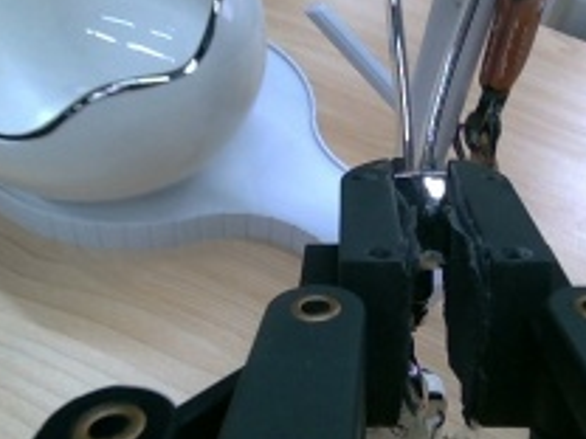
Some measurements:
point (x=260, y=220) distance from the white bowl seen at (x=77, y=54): 11.6 centimeters
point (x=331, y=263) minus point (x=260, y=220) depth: -18.4 centimeters
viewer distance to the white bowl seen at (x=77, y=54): 29.1 centimeters
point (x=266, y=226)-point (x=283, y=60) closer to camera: point (x=266, y=226)
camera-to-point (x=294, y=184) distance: 28.3 centimeters
